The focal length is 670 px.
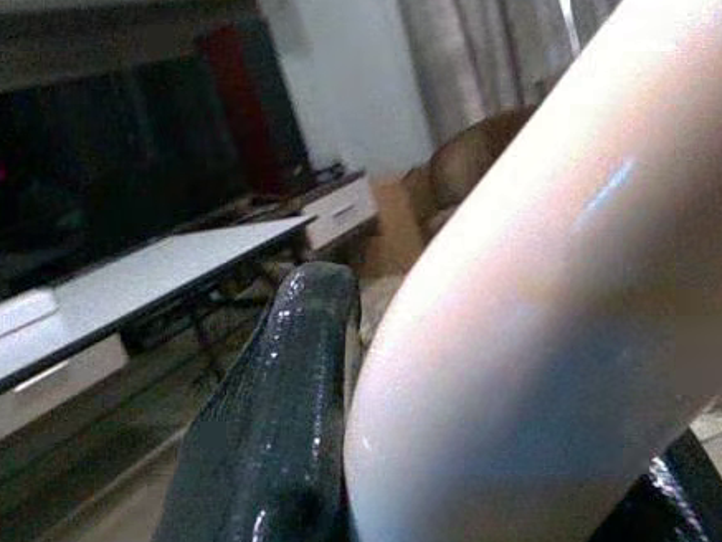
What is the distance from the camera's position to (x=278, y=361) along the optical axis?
0.068 metres

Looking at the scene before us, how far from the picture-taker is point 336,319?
77mm

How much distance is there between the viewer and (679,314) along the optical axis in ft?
0.202

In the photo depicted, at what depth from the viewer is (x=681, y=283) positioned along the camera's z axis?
0.059 metres

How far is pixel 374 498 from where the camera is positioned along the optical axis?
0.198 ft

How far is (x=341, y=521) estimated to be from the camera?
58mm

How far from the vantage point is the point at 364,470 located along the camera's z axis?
0.201 ft
